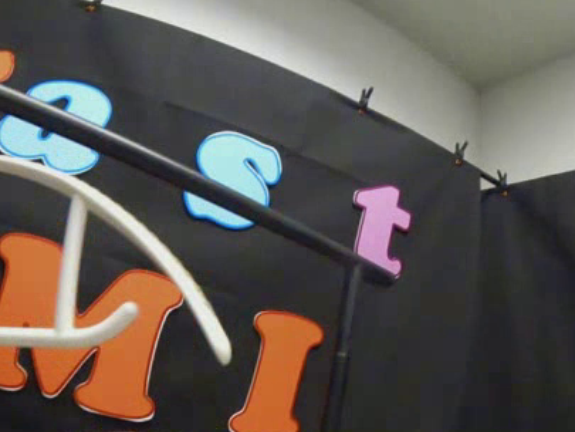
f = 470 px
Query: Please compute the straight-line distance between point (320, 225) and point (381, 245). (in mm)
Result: 189
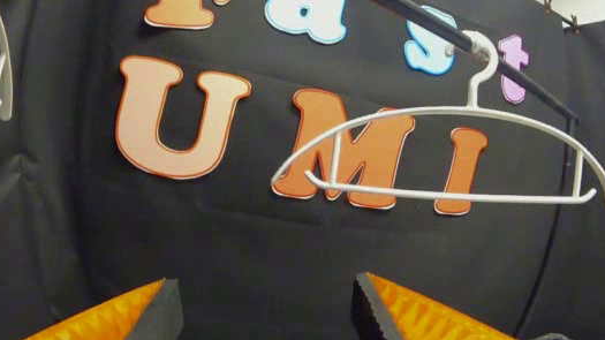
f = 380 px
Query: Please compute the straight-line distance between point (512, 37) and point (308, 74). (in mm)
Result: 763
